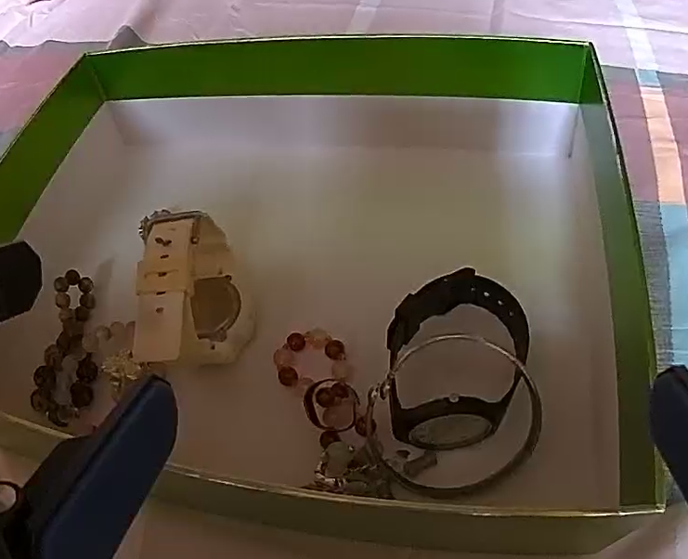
Q: Give the depth of the cream watch relative to the camera. Give it in millimeters. Write "NOT_FOUND" for anything that's not in the picture.
A: 205 millimetres
Q: Out of the spot at (404, 278) and the spot at (151, 305), which one is the farther away?
A: the spot at (404, 278)
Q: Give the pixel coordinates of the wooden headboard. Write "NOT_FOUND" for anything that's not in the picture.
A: NOT_FOUND
Q: Give the pixel coordinates of the black watch. Write "NOT_FOUND" for anything that's not in the picture.
A: (459, 352)
Q: Give the pixel coordinates of a green box. Write "NOT_FOUND" for anything that's not in the picture.
A: (630, 222)
